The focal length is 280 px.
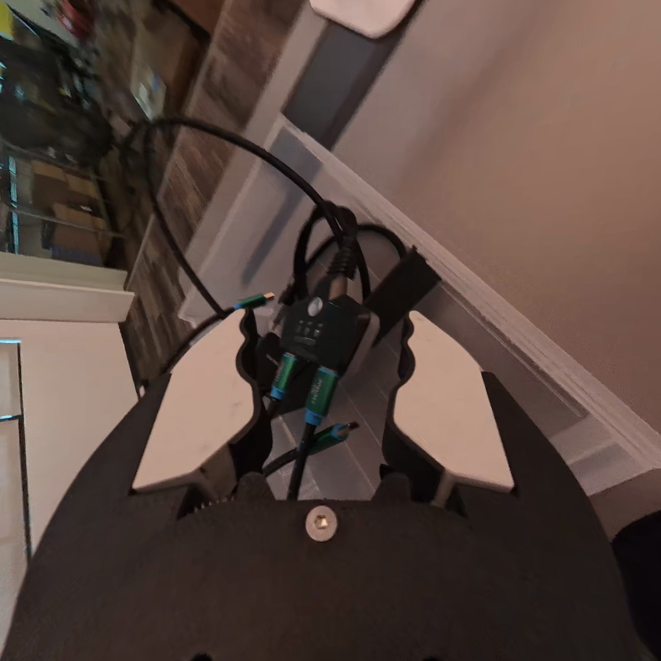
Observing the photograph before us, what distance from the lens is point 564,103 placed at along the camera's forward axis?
7.26 inches

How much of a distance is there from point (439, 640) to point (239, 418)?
0.186 ft

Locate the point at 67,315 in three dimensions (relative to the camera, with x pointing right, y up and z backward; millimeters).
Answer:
(-2436, 139, -2573)

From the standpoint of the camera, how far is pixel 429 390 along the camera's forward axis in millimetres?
82

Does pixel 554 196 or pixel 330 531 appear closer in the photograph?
pixel 330 531

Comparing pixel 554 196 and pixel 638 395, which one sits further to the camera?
pixel 554 196

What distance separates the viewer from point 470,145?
8.63 inches

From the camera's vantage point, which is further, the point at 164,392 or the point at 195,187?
the point at 195,187

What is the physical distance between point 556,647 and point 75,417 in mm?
2995

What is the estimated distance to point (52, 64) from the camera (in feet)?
10.654

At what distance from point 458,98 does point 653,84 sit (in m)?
0.115

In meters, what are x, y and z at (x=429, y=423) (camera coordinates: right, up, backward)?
(0.026, -0.024, -0.073)

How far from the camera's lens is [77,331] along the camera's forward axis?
2.607m

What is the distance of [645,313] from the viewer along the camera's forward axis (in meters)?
0.159

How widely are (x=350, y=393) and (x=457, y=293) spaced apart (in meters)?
0.137

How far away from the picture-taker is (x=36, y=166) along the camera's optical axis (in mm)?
2803

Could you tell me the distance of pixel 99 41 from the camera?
12.321 ft
